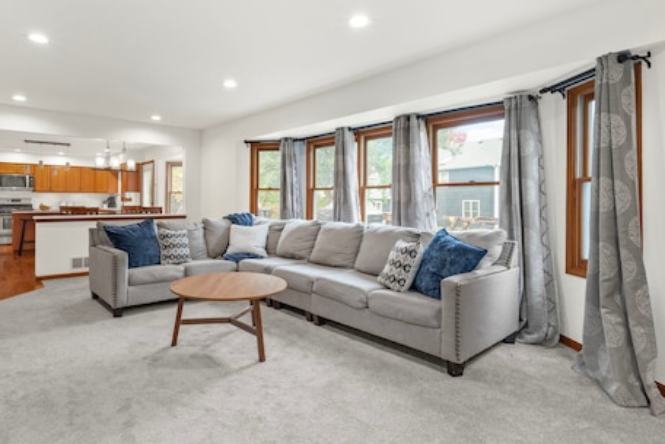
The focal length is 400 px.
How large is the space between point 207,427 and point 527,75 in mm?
3244

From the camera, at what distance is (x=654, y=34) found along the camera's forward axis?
259cm

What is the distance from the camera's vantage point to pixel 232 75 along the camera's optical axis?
162 inches

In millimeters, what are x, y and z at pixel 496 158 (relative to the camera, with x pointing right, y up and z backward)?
(1620, 649, -4258)

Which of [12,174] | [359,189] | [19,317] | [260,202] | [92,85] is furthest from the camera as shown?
[12,174]

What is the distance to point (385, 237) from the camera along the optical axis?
402 centimetres

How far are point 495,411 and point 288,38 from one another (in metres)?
2.97

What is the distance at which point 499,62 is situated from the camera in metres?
3.31

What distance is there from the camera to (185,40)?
3.17m

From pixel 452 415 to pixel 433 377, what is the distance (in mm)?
470

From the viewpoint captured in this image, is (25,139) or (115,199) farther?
(115,199)

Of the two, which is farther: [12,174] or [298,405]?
[12,174]

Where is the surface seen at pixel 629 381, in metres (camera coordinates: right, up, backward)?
(1.72, -0.93, -2.62)

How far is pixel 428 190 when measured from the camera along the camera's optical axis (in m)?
4.56

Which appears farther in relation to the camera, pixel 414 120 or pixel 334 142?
pixel 334 142

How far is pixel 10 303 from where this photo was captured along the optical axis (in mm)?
4062

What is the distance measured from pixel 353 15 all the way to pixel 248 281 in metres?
2.20

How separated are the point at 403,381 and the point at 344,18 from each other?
99.9 inches

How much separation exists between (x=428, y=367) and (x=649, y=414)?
1.18 metres

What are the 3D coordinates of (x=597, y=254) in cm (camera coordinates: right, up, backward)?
(169, -20, -284)

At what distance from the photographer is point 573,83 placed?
3.28 m

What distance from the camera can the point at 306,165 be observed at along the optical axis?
20.3 feet

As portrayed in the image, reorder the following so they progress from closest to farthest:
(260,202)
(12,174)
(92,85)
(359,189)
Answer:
(92,85)
(359,189)
(260,202)
(12,174)
